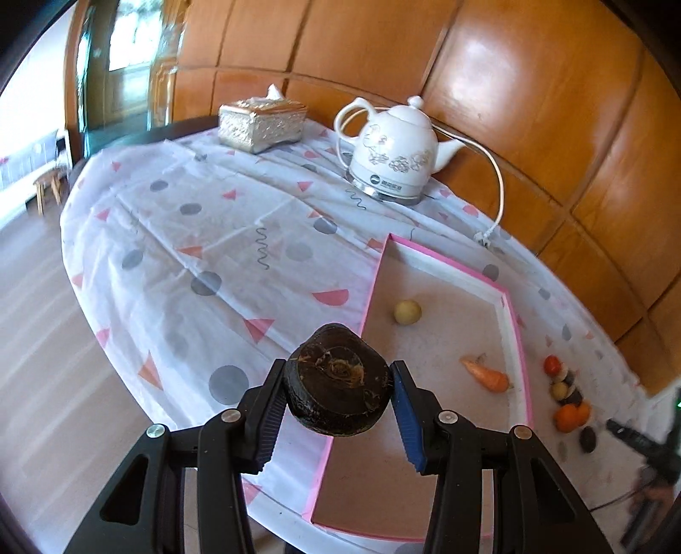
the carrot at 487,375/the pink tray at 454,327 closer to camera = the carrot
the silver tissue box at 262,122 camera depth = 40.5 cm
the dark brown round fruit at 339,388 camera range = 9.7 cm
